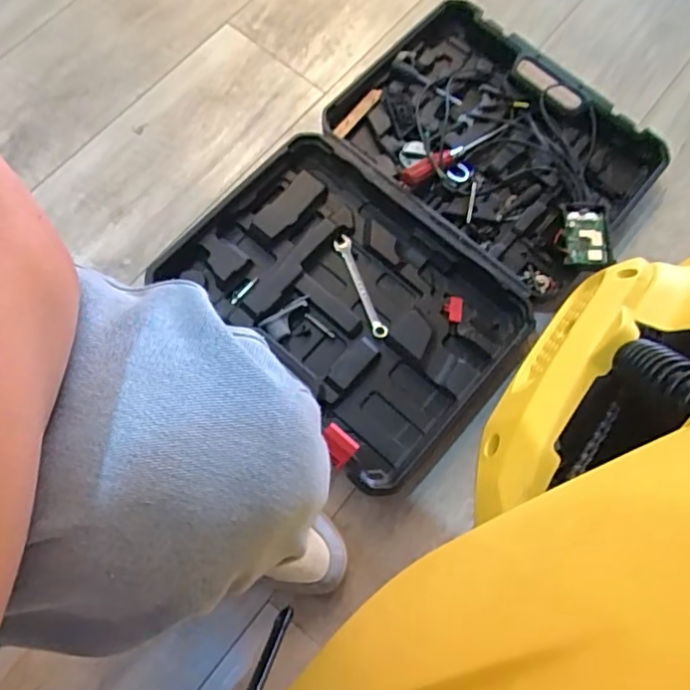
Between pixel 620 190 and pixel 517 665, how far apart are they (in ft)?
2.636

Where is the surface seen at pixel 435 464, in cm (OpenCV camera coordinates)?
(11.4, 15.1, 75.5)

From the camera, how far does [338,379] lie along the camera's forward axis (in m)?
0.752

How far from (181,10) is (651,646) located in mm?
1035

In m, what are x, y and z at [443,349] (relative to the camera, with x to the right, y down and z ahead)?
(0.129, 0.007, 0.784)

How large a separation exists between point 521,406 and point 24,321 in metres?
0.426

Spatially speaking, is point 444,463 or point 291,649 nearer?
point 291,649

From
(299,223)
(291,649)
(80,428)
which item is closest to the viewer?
(80,428)

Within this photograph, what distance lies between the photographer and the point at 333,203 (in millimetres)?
847

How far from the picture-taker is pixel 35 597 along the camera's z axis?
0.208m

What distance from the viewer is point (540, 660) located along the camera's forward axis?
0.848ft

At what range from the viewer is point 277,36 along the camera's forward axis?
3.121ft

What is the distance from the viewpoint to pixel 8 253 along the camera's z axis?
0.563ft

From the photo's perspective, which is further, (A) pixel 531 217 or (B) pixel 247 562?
(A) pixel 531 217

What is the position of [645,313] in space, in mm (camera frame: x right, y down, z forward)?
(266, -28, 534)

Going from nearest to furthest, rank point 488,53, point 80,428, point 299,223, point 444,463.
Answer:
point 80,428 < point 444,463 < point 299,223 < point 488,53

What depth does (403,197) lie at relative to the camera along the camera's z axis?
0.822 m

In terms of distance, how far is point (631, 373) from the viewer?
1.573 ft

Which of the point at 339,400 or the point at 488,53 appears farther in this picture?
the point at 488,53

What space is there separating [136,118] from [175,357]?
0.762m

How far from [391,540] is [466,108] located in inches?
24.82

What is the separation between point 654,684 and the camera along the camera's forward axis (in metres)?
0.218

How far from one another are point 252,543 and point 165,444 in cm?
5.0
